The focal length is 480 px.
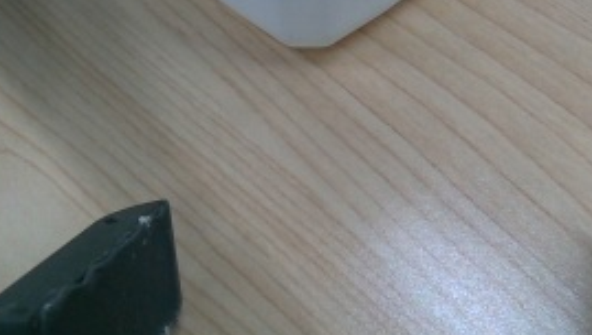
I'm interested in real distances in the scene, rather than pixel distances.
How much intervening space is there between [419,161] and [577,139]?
0.039 metres

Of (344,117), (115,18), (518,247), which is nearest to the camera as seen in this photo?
(518,247)

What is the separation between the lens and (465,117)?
0.114m

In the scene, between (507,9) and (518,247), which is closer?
(518,247)

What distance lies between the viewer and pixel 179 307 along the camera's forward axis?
99 mm

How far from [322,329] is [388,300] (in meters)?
0.014

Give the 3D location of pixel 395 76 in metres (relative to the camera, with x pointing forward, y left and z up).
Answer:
(0.122, -0.026, 0.024)

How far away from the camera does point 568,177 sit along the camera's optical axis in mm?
102

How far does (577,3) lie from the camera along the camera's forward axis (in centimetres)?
12.7

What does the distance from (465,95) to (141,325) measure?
0.088 metres

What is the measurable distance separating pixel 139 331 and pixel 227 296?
0.087 ft

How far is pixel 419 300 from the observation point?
0.094 meters

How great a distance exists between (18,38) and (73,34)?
15 millimetres

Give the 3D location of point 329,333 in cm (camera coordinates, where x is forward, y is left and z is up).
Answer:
(9.4, -0.7, -3.3)

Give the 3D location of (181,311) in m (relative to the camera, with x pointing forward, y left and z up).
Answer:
(0.100, 0.023, -0.029)

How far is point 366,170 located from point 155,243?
1.98 inches

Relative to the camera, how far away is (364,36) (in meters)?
0.130

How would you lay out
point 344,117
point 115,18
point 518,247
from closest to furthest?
point 518,247 < point 344,117 < point 115,18

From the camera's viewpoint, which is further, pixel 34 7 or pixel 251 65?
pixel 34 7

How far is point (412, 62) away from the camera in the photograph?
12.4cm

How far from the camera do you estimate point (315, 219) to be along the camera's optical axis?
10.6 centimetres

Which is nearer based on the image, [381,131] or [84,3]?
[381,131]

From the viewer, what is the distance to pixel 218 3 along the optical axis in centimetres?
14.3
